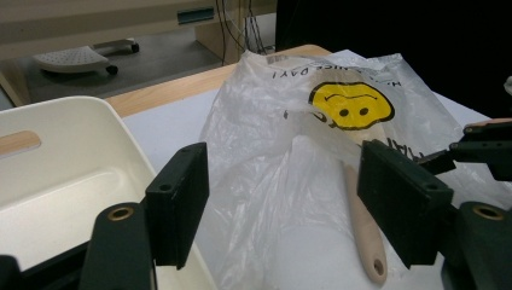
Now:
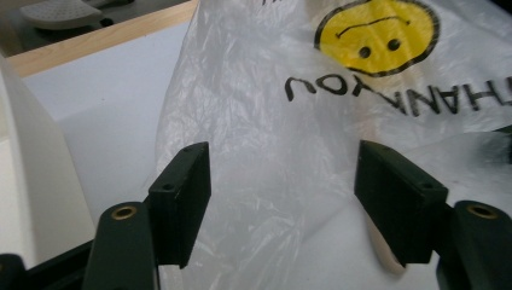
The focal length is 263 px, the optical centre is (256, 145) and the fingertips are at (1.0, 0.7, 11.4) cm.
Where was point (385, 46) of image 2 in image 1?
[358, 111]
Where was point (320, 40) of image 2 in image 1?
[313, 99]
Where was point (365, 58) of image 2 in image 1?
[344, 116]
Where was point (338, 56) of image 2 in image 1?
[325, 111]
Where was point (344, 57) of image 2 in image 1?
[329, 113]
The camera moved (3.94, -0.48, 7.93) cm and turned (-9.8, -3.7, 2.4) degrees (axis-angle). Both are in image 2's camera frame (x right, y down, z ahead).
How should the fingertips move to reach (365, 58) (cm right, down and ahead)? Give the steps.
Match in image 1: (344, 116)
Lens distortion: small
Without the rotation = (344, 116) rotated by (9.8, 3.7, -2.4) degrees = (365, 63)
Shift in y = 63 − 58 = 5 px, too small to triangulate
Depth ≈ 26.5 cm
Right of the camera = (x − centre x) × depth / focal length = (365 − 256) × 26.5 / 263 = 11.0 cm
Down from the camera = (y − centre y) × depth / focal length = (58 − 145) × 26.5 / 263 = -8.8 cm
Offset = (right, down, depth) − fingertips = (11.0, -8.8, 26.5) − (1.0, 0.7, 11.4) = (10.0, -9.5, 15.1) cm
Between the fingers? no
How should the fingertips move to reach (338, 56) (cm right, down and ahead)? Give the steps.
Match in image 1: (325, 111)
Lens distortion: small
Without the rotation = (325, 111) rotated by (9.8, 3.7, -2.4) degrees = (344, 59)
Shift in x = 344 − 338 = 6 px, too small to triangulate
Depth ≈ 27.2 cm
Right of the camera ≈ 8.6 cm
Down from the camera ≈ -9.3 cm
Offset = (right, down, depth) − fingertips = (8.6, -9.3, 27.2) − (1.0, 0.7, 11.4) = (7.6, -10.0, 15.8) cm
Between the fingers? no
